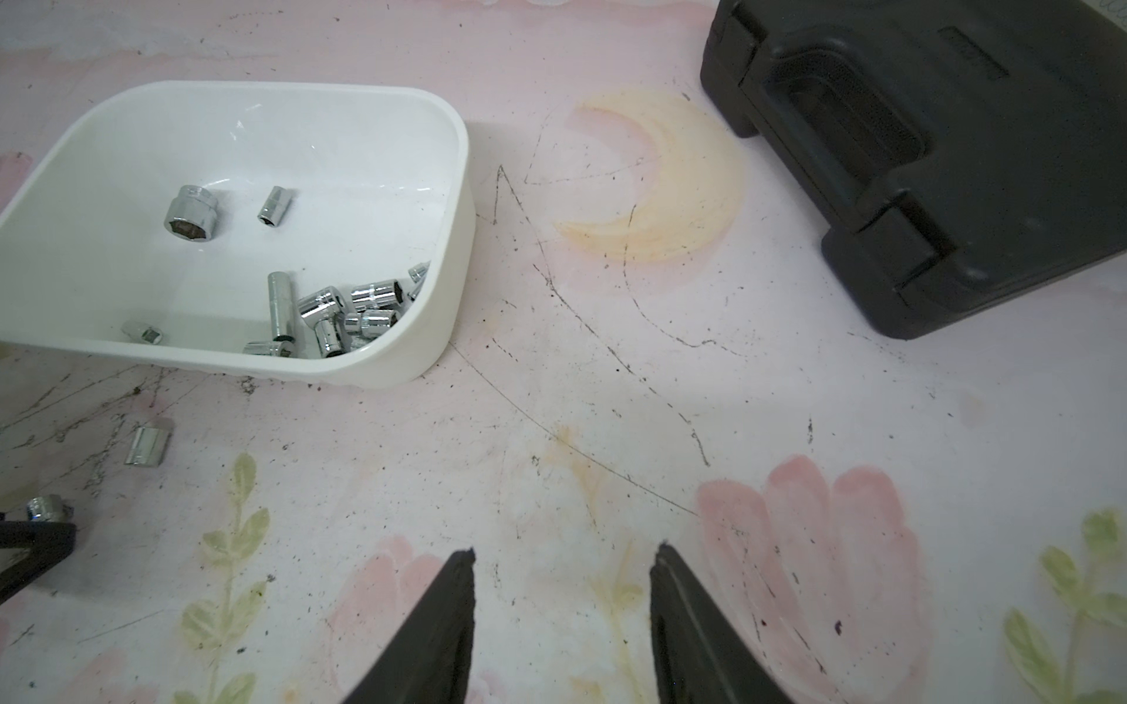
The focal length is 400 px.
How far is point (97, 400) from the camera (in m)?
0.244
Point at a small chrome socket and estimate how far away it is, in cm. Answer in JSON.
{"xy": [189, 221], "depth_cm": 26.5}
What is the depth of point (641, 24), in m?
0.348
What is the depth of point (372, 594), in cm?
19.6
